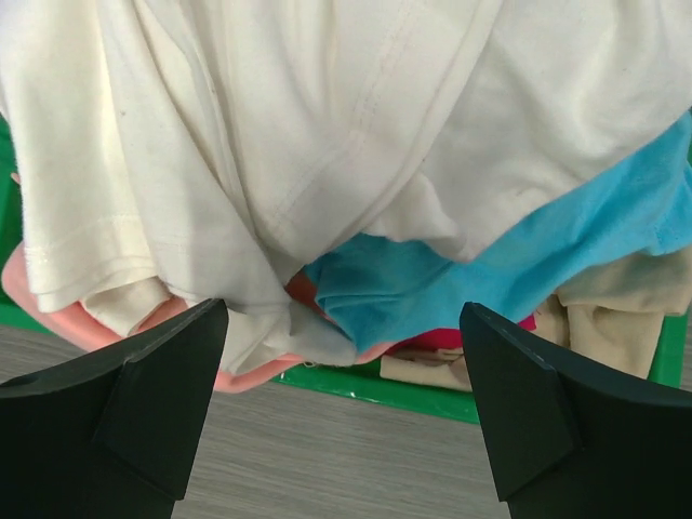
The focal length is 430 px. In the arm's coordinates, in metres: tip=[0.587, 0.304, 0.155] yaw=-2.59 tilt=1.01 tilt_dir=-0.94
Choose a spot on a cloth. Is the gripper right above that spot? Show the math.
Cloth: at (383, 289)
Going straight down, the gripper lands at: (346, 310)
Error right in the picture ≈ 0.015 m
Error up in the picture ≈ 0.009 m
Picture right, in the arm's axes = (cos(yaw), sin(yaw)) = (cos(-2.59), sin(-2.59)) = (-0.852, -0.524)
Picture up, in the arm's axes = (-sin(yaw), cos(yaw)) = (0.524, -0.852)
Move = error right · picture right + error up · picture up = 0.015 · (-0.852, -0.524) + 0.009 · (0.524, -0.852) = (-0.008, -0.016) m
New position = tip + move = (0.587, 0.304) + (-0.008, -0.016) = (0.579, 0.288) m
Length of the move = √((-0.008)² + (-0.016)²) = 0.018 m
Lined up (within 0.02 m)? 0.018 < 0.02, so yes
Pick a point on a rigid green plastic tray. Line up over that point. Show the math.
Rigid green plastic tray: at (359, 383)
Going straight down, the gripper lands at: (346, 310)
Error right in the picture ≈ 0.002 m
Error up in the picture ≈ -0.035 m
Picture right, in the arm's axes = (cos(yaw), sin(yaw)) = (cos(-2.59), sin(-2.59)) = (-0.852, -0.524)
Picture up, in the arm's axes = (-sin(yaw), cos(yaw)) = (0.524, -0.852)
Move = error right · picture right + error up · picture up = 0.002 · (-0.852, -0.524) + (-0.035) · (0.524, -0.852) = (-0.020, 0.029) m
New position = tip + move = (0.587, 0.304) + (-0.020, 0.029) = (0.567, 0.333) m
Length of the move = √((-0.020)² + 0.029²) = 0.035 m
Lined up before the move (within 0.02 m)? 0.035 ≥ 0.02, so no
